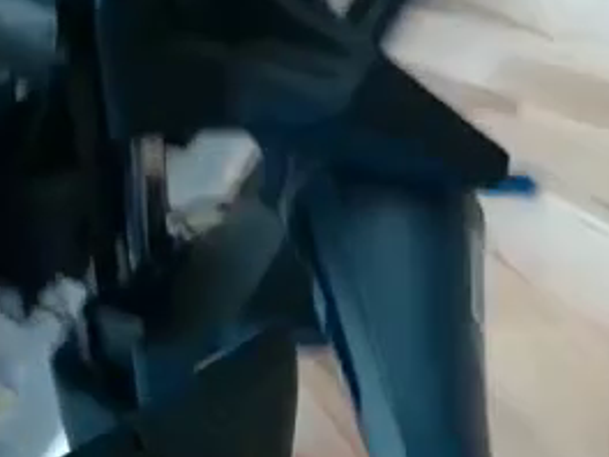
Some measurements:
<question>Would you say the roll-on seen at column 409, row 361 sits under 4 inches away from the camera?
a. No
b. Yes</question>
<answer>a</answer>
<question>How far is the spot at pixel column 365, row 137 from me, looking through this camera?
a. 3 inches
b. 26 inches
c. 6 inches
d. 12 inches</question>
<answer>c</answer>
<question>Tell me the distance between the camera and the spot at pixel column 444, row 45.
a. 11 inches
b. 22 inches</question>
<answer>b</answer>
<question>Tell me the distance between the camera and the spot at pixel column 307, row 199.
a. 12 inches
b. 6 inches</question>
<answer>b</answer>
